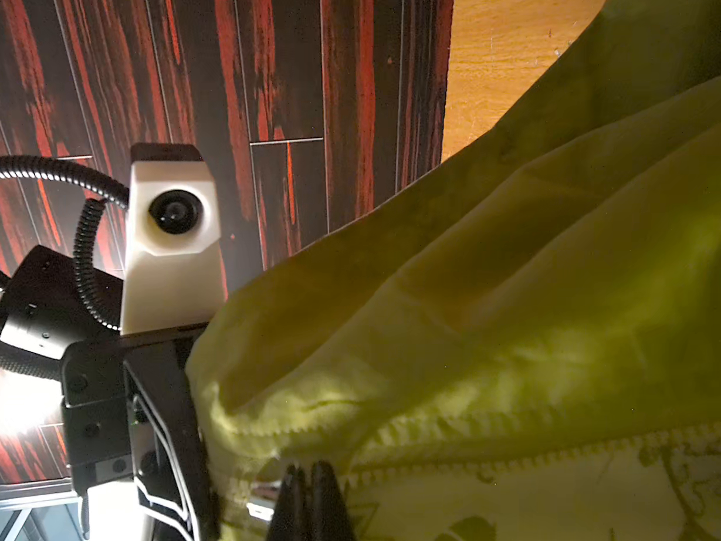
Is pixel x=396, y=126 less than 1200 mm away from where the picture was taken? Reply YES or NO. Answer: YES
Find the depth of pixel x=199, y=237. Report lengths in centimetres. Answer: 16.8 cm
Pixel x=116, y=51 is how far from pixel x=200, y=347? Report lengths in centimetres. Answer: 51.5 cm
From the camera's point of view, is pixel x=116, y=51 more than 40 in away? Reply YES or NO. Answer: NO
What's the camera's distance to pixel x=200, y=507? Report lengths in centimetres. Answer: 11.5 cm
